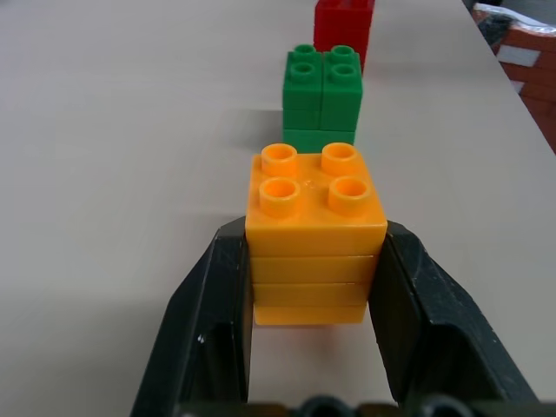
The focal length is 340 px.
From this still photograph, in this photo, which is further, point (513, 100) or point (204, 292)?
point (513, 100)

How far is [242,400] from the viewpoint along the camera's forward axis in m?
0.07

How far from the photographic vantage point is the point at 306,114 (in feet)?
0.44

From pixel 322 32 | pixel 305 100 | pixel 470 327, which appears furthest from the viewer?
pixel 322 32

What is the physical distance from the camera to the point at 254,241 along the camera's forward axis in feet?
0.26

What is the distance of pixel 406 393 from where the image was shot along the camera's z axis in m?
0.07

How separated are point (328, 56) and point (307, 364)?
117 millimetres

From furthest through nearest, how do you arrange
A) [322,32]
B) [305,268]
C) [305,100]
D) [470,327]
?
[322,32] > [305,100] > [305,268] > [470,327]

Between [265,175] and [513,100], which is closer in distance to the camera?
[265,175]

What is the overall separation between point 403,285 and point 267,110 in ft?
0.43

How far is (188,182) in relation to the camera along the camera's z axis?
5.67 inches

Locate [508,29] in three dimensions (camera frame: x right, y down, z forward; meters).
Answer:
(0.614, -0.480, 0.902)

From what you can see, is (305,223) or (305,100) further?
(305,100)

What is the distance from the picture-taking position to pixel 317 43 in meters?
0.19

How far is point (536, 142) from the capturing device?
162 millimetres

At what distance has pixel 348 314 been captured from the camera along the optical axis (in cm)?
9.4

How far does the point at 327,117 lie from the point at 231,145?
0.05m

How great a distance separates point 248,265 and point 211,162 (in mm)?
84

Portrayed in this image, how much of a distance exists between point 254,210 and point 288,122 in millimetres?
67

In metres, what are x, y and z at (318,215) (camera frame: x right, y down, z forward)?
(0.009, 0.001, 0.079)

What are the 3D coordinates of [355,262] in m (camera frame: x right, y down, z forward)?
(0.019, 0.013, 0.083)

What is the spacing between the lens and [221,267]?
7.0cm

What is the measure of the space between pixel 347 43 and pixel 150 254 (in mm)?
150
